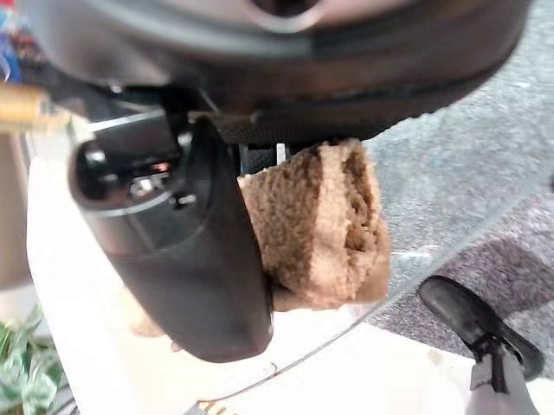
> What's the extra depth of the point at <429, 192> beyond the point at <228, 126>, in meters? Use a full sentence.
The distance from the camera to the point at <429, 192> minus the distance to the point at <228, 126> comes out to 0.42 metres.
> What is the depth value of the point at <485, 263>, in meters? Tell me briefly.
The point at <485, 263> sits 0.47 metres from the camera.
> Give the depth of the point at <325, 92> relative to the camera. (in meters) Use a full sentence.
The point at <325, 92> appears at a camera distance of 0.05 metres.
